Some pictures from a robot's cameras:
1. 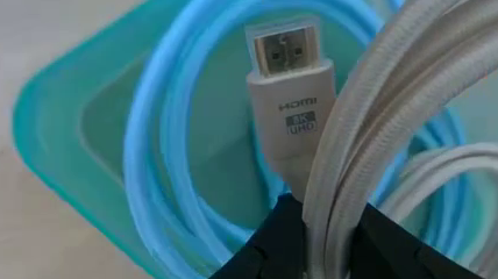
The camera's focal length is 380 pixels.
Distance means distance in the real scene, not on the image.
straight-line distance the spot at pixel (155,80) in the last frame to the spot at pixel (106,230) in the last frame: 7.1 cm
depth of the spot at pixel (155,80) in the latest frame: 15.0 cm
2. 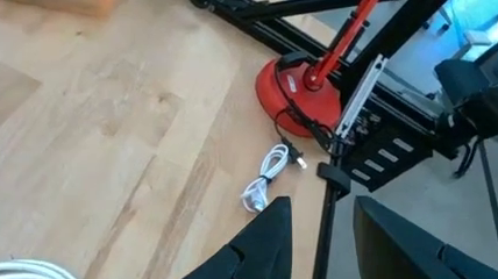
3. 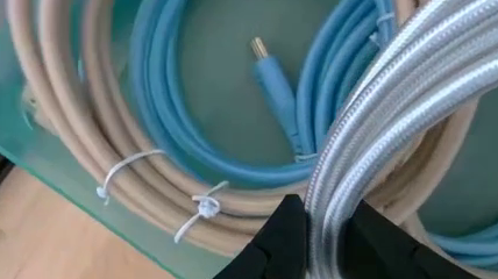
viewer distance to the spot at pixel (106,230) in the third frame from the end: 17.2 cm
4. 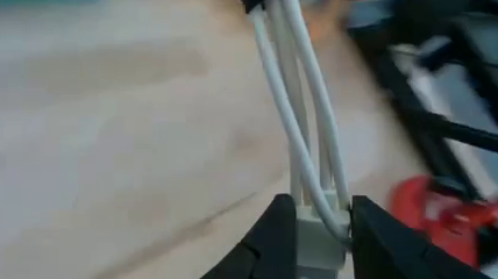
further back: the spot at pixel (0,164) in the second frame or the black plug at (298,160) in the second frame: The black plug at (298,160) in the second frame
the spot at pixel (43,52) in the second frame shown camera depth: 46.2 cm
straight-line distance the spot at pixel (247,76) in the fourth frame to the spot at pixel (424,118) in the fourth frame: 28.7 cm
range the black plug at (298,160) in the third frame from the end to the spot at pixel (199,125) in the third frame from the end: 14.5 cm
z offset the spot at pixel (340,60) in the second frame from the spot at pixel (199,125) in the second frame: 14.1 cm
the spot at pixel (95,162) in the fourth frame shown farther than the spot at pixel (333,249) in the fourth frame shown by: 21.7 cm
